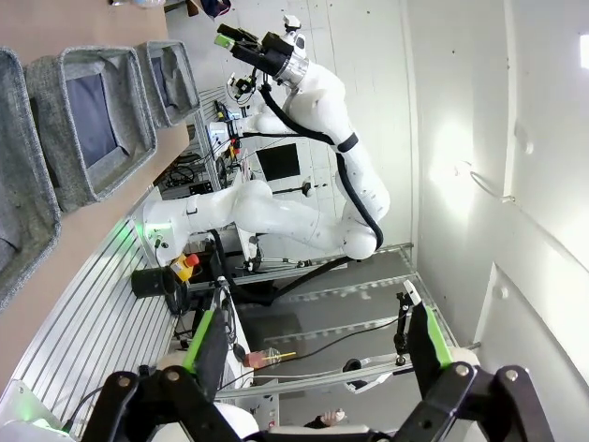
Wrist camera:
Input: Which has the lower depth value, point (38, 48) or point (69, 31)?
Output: point (38, 48)
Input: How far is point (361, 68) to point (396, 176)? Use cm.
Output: 132
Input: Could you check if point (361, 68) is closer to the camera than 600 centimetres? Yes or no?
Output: yes
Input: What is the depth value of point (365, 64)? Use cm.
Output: 337
